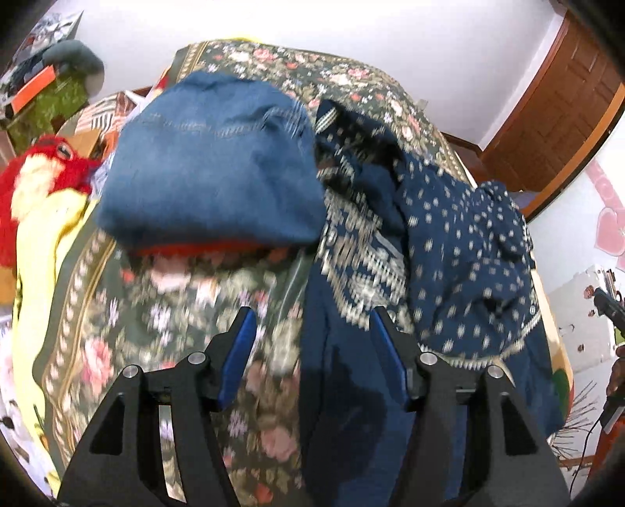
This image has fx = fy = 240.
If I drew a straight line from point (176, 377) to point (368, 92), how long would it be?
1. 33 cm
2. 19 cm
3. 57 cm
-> 3.
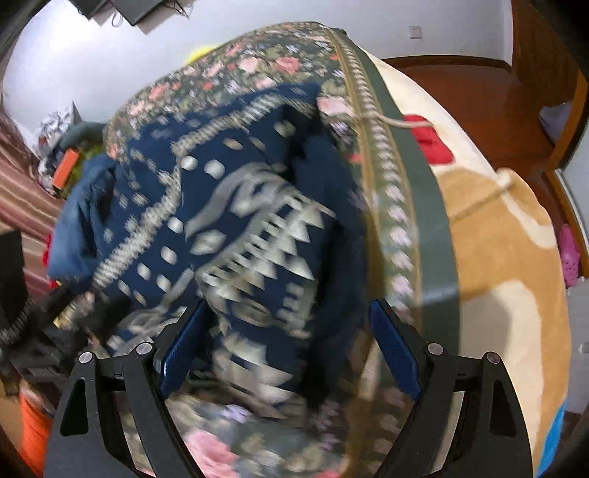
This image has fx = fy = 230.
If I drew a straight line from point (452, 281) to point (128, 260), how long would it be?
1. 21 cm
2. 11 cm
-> 1.
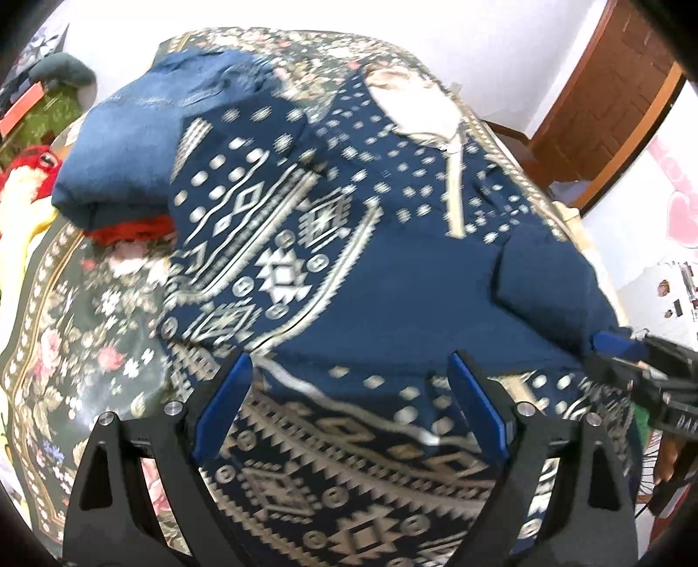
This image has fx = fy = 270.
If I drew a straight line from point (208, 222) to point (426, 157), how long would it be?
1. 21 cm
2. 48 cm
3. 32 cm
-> 1.
